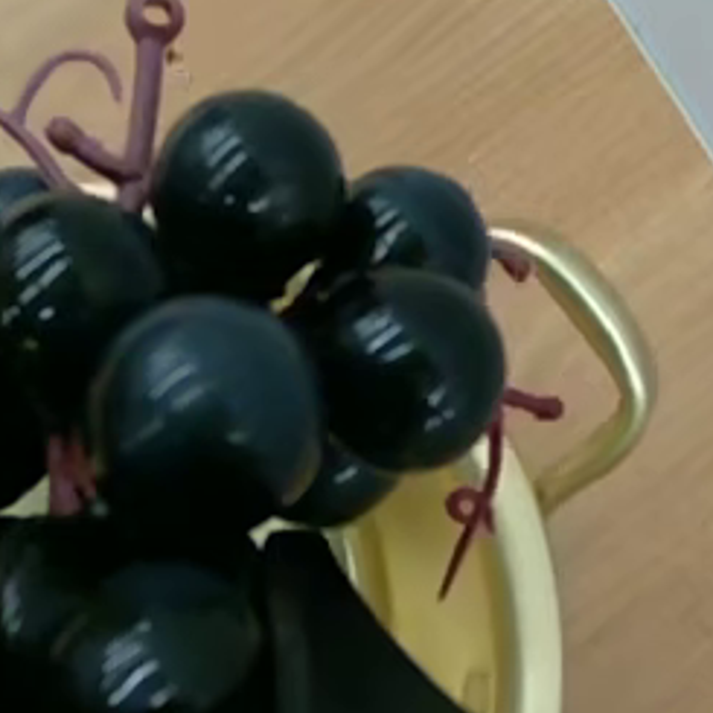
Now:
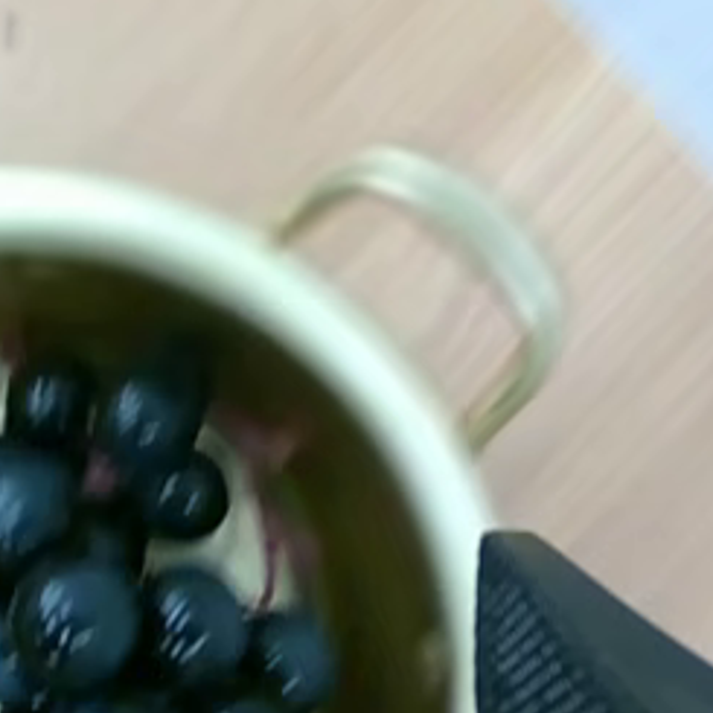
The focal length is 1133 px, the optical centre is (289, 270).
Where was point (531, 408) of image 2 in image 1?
[593, 481]
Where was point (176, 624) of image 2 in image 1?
moved
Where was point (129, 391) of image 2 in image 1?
moved
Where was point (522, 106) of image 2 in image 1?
[630, 197]
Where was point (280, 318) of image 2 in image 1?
hidden
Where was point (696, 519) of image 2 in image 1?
out of view
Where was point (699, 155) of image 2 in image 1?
out of view
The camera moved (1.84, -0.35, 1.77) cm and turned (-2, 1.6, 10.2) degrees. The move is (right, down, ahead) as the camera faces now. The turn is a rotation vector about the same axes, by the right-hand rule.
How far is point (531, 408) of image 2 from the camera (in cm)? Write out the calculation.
Match in image 1: (593, 481)
Lens distortion: small
Without the rotation = (593, 481) rotated by (2, -1.6, -10.2) degrees = (587, 386)
Shift in x = 587 - 531 = 56 px
Pixels from centre = 587 - 289 = 298 px
Depth = (focal length * move right - pixels from centre * move ahead) / shift = (1133 * 1.84 - 298 * 1.77) / 56 = (2084.72 - 527.46) / 56 = 1557.26 / 56 = 27.8 cm
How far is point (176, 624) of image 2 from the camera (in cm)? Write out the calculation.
Match in image 1: it moved, so can't triangulate
Depth ≈ 18.0 cm
